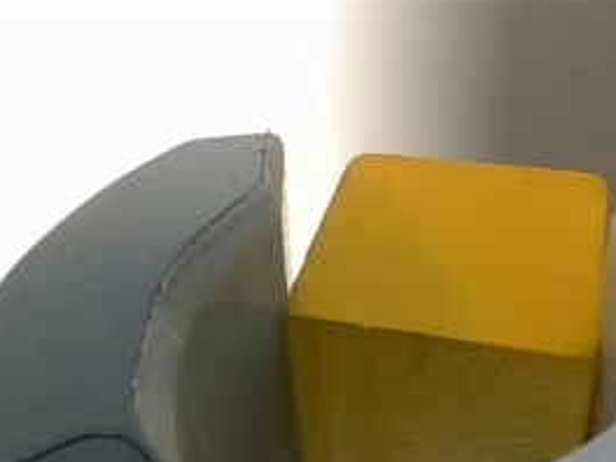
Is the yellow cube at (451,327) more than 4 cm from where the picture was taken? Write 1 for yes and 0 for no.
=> 1
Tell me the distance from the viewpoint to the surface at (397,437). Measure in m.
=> Roughly 0.118 m.
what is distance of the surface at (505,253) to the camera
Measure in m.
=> 0.116 m from the camera.
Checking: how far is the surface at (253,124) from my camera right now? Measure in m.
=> Maybe 0.244 m.
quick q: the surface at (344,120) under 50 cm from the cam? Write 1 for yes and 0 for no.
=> 1
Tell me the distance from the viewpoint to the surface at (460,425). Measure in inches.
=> The surface at (460,425) sits about 4.5 in away.
